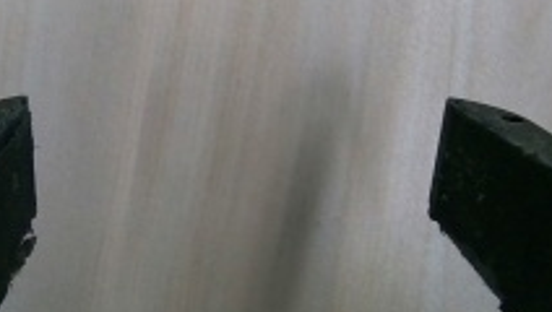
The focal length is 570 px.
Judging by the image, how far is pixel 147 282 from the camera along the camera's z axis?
143mm

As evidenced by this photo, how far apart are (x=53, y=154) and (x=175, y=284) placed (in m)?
0.045

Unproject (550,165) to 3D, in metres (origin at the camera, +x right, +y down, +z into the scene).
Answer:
(0.035, 0.001, 0.080)

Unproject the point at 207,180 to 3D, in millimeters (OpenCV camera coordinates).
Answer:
(-17, 6, 141)

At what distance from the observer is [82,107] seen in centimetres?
13.5

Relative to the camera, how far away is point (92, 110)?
135mm

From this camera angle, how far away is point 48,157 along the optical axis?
0.136 m

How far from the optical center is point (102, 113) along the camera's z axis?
0.135 metres

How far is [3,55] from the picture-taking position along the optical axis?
131 millimetres

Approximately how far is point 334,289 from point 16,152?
3.60 inches

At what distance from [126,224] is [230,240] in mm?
26

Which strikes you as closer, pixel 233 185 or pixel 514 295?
pixel 514 295

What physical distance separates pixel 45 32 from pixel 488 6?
0.107 meters

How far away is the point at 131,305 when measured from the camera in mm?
144

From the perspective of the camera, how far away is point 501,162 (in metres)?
0.087

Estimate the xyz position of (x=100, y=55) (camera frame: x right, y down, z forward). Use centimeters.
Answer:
(-4.3, -2.4, 13.3)

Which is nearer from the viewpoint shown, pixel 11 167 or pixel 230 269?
pixel 11 167

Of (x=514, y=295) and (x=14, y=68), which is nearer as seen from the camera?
(x=514, y=295)

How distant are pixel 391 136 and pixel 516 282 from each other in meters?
0.061

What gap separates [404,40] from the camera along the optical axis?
0.140 meters

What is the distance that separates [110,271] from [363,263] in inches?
2.48
